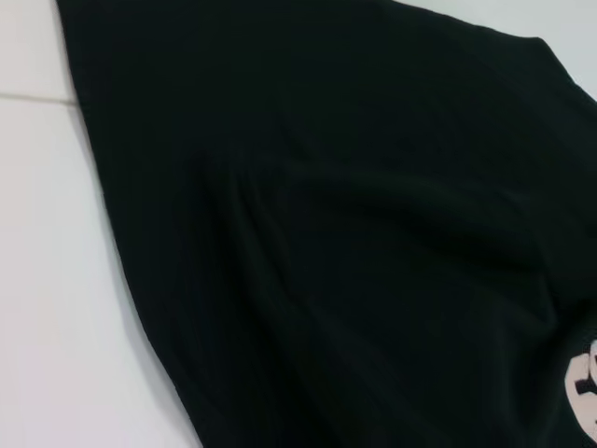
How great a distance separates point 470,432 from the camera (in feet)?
0.821

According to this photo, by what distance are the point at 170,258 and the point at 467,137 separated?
10.94 inches

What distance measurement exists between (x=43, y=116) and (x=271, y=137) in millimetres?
123

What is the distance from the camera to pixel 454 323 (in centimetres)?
29.1

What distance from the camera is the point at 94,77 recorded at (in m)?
0.305

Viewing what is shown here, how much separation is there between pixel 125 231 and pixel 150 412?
0.081m

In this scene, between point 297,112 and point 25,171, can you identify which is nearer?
point 25,171

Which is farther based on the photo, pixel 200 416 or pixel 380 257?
pixel 380 257

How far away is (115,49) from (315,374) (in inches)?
8.55

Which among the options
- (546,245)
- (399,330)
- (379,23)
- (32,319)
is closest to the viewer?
(32,319)

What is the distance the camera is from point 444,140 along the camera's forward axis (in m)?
0.419

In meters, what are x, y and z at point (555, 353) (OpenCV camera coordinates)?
(0.142, 0.068, 0.308)

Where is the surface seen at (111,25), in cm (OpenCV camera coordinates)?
(-10.6, -11.9, 33.9)

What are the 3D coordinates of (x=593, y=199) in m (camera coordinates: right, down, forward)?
(0.235, -0.022, 0.448)

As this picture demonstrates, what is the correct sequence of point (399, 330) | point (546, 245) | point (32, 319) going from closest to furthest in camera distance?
1. point (32, 319)
2. point (399, 330)
3. point (546, 245)

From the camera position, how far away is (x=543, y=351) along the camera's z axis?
0.307 metres

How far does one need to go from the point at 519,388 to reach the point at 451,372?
0.134 feet

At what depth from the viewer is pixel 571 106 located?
559 mm

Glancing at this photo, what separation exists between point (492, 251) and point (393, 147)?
0.096m

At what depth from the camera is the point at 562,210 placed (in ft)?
1.365

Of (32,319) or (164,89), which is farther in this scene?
(164,89)

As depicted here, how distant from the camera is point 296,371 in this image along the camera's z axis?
0.761 feet

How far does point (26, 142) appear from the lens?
0.259 meters
